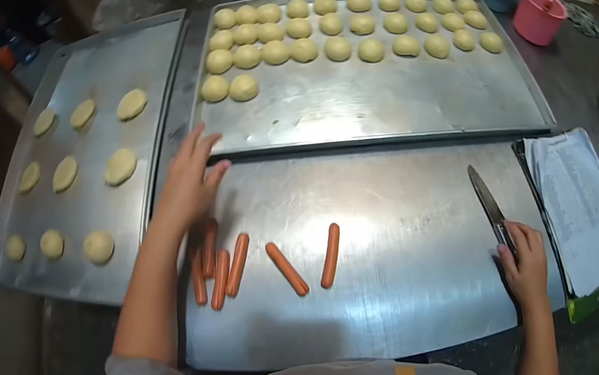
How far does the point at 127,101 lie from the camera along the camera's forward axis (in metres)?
0.590

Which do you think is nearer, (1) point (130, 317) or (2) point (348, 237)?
(1) point (130, 317)

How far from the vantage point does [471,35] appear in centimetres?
60.3

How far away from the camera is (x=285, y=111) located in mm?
572

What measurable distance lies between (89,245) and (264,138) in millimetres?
356

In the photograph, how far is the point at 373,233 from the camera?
0.468 metres

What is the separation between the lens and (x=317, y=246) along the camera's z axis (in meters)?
0.463

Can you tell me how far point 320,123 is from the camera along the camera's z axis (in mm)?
553

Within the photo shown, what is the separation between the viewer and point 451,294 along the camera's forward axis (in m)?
0.417

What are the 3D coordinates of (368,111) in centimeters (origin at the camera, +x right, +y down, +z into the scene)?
(12.3, -13.4, 55.6)

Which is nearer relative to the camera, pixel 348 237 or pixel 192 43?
pixel 348 237

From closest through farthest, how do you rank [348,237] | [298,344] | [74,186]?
1. [298,344]
2. [348,237]
3. [74,186]

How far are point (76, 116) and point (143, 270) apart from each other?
514mm

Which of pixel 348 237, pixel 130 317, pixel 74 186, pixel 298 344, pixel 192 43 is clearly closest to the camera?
pixel 130 317

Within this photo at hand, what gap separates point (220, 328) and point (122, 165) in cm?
33.8

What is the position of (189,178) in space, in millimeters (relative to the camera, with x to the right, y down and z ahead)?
(-131, -10, 369)

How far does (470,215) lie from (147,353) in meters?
0.497

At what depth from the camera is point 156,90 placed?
0.607 metres

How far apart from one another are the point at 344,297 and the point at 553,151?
47.3cm

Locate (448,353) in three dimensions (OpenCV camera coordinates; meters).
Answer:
(0.645, 0.724, 1.154)

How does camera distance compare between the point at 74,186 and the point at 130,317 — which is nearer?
the point at 130,317

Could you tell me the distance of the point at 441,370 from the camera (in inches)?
10.14

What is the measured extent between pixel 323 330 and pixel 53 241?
507 millimetres
